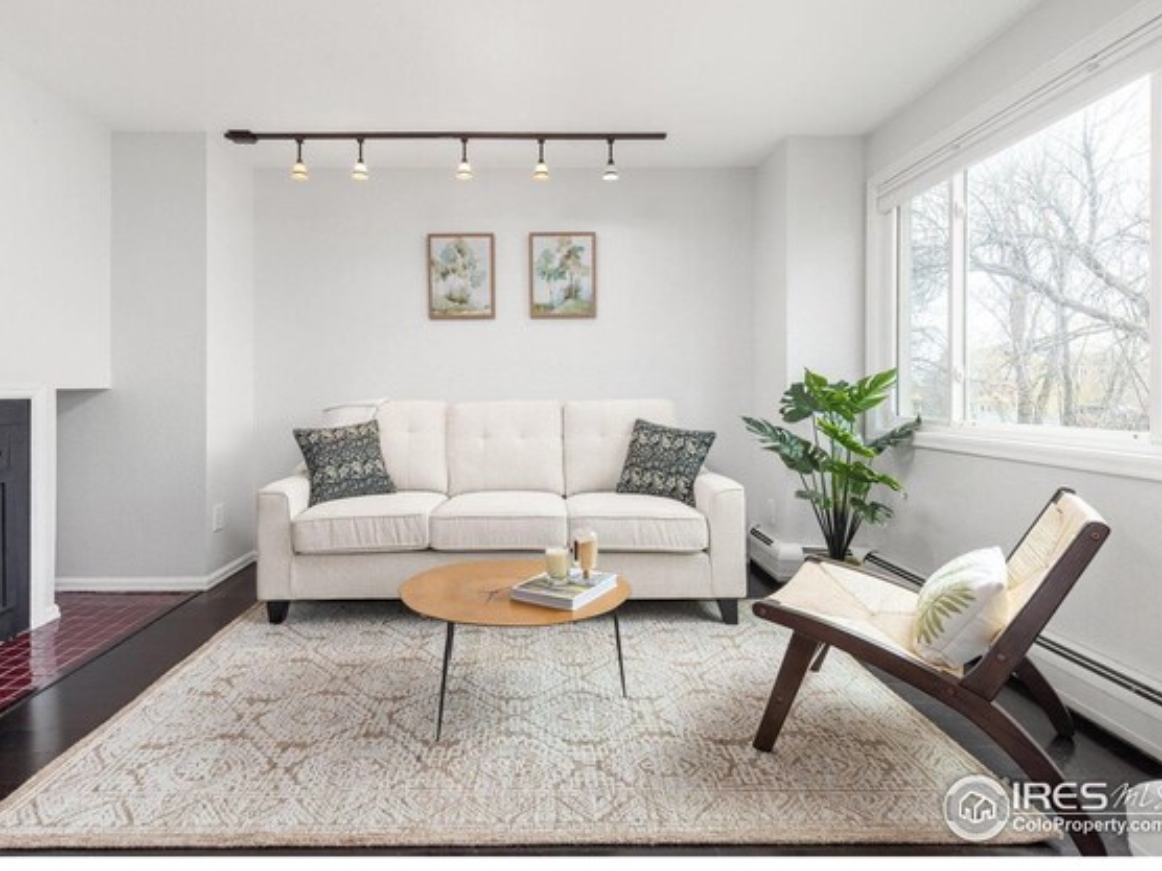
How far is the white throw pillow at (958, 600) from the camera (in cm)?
161.7
